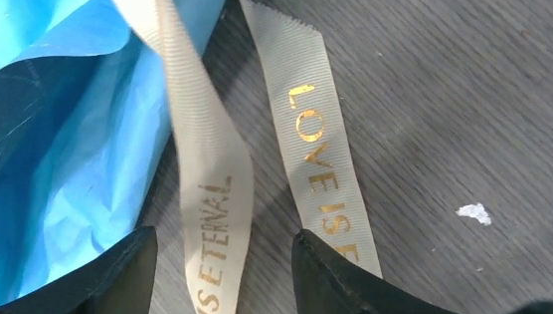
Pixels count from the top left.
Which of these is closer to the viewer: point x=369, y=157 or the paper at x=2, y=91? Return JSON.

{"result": "paper at x=2, y=91"}

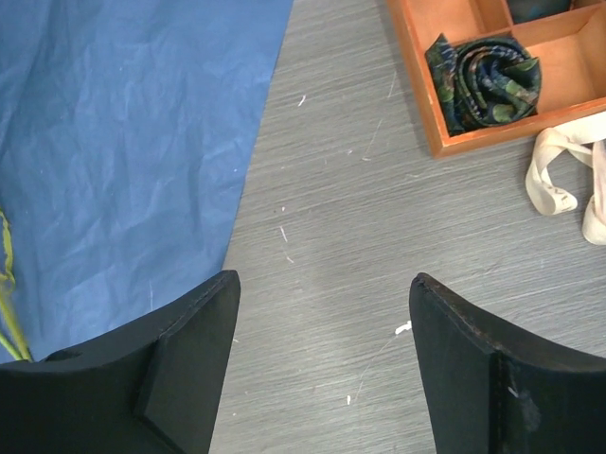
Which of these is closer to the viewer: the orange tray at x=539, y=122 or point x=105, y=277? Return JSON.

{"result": "orange tray at x=539, y=122"}

